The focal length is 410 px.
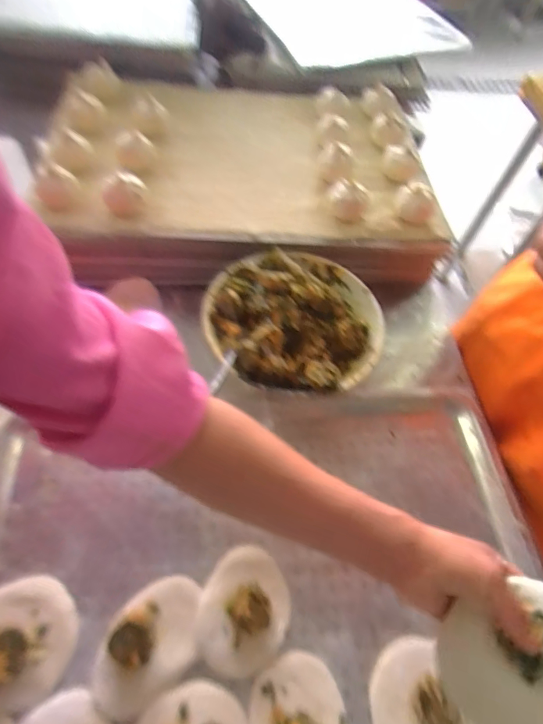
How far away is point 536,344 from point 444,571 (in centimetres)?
28.8

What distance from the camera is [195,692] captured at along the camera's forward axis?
35.1 cm

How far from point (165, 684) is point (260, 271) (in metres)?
0.423

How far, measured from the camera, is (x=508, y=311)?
502 millimetres

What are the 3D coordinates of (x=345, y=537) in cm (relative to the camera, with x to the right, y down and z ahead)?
(5.2, 12.2, 28.5)

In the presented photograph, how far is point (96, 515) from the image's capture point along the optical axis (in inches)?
16.76

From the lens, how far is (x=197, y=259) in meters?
0.555

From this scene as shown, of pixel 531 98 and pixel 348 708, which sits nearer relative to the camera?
pixel 348 708

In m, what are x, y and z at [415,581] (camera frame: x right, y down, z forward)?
(0.099, 0.150, 0.279)

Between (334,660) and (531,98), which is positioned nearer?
(334,660)

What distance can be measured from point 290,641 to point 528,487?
0.320 meters

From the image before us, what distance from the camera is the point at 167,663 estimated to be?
1.190ft

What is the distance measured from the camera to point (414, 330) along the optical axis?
1.968ft

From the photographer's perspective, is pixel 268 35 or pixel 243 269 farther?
pixel 268 35

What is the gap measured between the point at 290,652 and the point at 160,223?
50.8 centimetres

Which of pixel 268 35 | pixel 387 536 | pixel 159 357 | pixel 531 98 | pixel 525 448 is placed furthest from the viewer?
pixel 531 98

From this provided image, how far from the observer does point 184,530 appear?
42.7 centimetres

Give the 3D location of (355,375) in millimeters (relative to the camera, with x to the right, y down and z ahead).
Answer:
(93, 15, 450)

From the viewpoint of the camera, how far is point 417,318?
60.3 centimetres

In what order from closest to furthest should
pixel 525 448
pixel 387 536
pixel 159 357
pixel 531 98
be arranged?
1. pixel 159 357
2. pixel 387 536
3. pixel 525 448
4. pixel 531 98

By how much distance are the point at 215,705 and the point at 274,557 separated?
0.418 ft

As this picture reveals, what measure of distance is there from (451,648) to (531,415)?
275 millimetres

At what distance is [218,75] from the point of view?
76.7 cm
